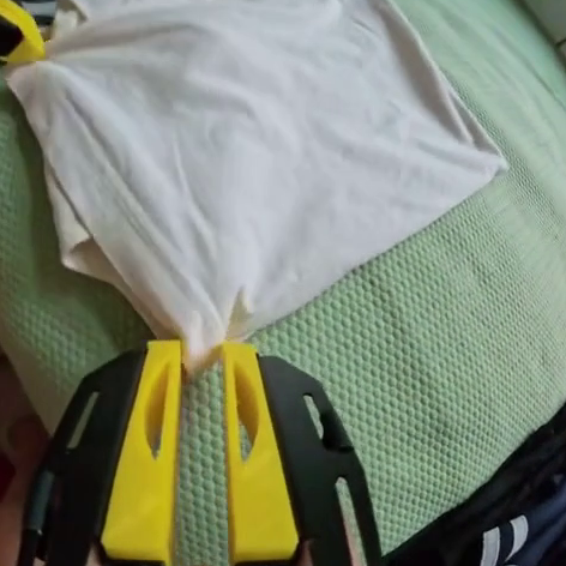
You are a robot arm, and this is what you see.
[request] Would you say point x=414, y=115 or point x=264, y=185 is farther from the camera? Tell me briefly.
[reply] Point x=414, y=115 is the more distant one.
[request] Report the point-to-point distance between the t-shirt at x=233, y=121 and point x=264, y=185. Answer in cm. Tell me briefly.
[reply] That's roughly 4.7 centimeters.
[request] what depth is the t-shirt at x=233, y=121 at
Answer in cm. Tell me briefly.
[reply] It's about 20.2 centimeters away.
